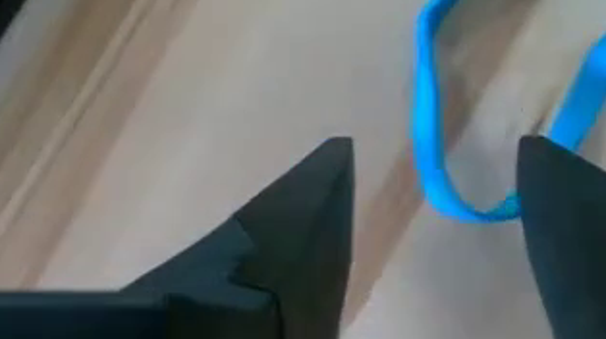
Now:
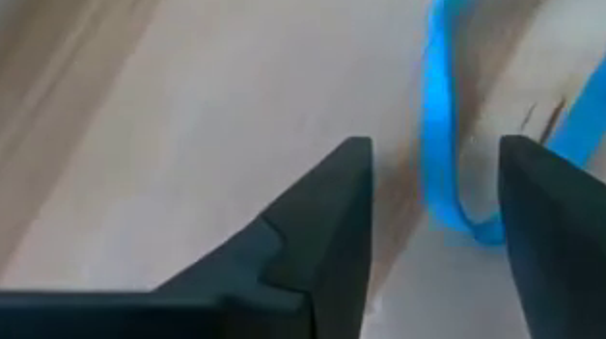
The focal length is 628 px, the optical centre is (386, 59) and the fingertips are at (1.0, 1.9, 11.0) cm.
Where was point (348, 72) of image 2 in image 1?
[350, 74]
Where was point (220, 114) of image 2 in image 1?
[238, 114]
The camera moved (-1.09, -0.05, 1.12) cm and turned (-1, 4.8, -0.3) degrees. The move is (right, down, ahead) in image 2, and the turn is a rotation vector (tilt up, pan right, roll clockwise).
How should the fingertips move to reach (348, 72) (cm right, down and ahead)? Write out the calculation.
Match in image 1: (350, 74)
Lens distortion: small
Without the rotation = (350, 74) rotated by (1, -4.8, 0.3) degrees = (297, 63)
Disparity in x = 297 − 348 = -51 px
Pixels from centre = 297 − 386 = -89 px
Depth = (focal length × move right − pixels from centre × move ahead) ÷ disparity = (628 × (-1.09) − (-89) × 1.12) ÷ (-51) = (-684.52 − (-99.68)) ÷ (-51) = -584.84 ÷ (-51) = 11.5 cm
Right of the camera = (x − centre x) × depth ÷ focal length = (348 − 386) × 11.5 ÷ 628 = -0.7 cm
Down from the camera = (y − centre y) × depth ÷ focal length = (72 − 59) × 11.5 ÷ 628 = 0.2 cm
From the fingertips = (right, down, depth) − fingertips = (-0.7, 0.2, 11.5) − (1.0, 1.9, 11.0) = (-1.7, -1.7, 0.5) cm
Between the fingers? maybe
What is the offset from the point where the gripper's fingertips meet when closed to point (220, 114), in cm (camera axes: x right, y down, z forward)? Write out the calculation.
Match in image 1: (238, 114)
Lens distortion: small
Without the rotation = (238, 114) rotated by (1, -4.8, 0.3) degrees = (181, 103)
Disparity in x = 181 − 220 = -39 px
Pixels from centre = 181 − 386 = -205 px
Depth = (focal length × move right − pixels from centre × move ahead) ÷ disparity = (628 × (-1.09) − (-205) × 1.12) ÷ (-39) = (-684.52 − (-229.6)) ÷ (-39) = -454.92 ÷ (-39) = 11.7 cm
Right of the camera = (x − centre x) × depth ÷ focal length = (220 − 386) × 11.7 ÷ 628 = -3.1 cm
Down from the camera = (y − centre y) × depth ÷ focal length = (114 − 59) × 11.7 ÷ 628 = 1.0 cm
From the fingertips = (right, down, depth) − fingertips = (-3.1, 1.0, 11.7) − (1.0, 1.9, 11.0) = (-4.1, -0.9, 0.7) cm
Between the fingers? maybe
